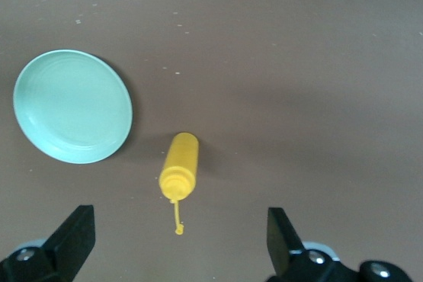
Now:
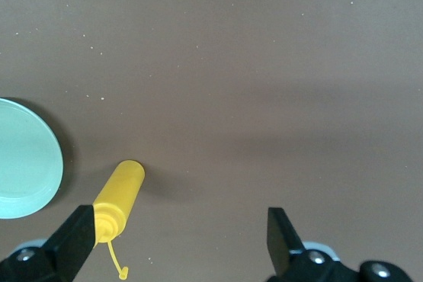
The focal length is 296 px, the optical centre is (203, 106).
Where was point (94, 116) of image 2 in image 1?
[166, 87]
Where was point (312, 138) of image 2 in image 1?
[353, 145]
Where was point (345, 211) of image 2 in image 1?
[364, 215]
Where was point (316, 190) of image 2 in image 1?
[344, 192]
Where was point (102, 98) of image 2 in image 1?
[177, 73]
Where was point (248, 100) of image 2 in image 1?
[306, 100]
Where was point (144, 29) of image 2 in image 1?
[231, 18]
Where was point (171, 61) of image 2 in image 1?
[247, 52]
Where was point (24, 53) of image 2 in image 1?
[116, 18]
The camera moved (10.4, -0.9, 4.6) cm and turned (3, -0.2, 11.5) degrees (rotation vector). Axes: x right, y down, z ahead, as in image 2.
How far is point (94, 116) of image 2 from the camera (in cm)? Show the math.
In image 1: (166, 87)
Lens distortion: small
Corrected for the turn = (166, 87) rotated by (-3, 0.2, -11.5) degrees = (166, 110)
Disparity in x = 166 - 94 = 72 px
Pixels from centre = 166 - 203 = -37 px
Depth = (focal length × move right - pixels from centre × move ahead) / disparity = (296 × 10.4 - (-37) × 4.6) / 72 = (3078.4 - (-170.2)) / 72 = 3248.6 / 72 = 45.1 cm
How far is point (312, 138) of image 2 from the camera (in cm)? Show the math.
In image 1: (353, 145)
Lens distortion: small
Corrected for the turn = (353, 145) rotated by (-3, 0.2, -11.5) degrees = (362, 130)
Disparity in x = 362 - 312 = 50 px
Pixels from centre = 362 - 203 = 159 px
Depth = (focal length × move right - pixels from centre × move ahead) / disparity = (296 × 10.4 - 159 × 4.6) / 50 = (3078.4 - 731.4) / 50 = 2347 / 50 = 46.9 cm
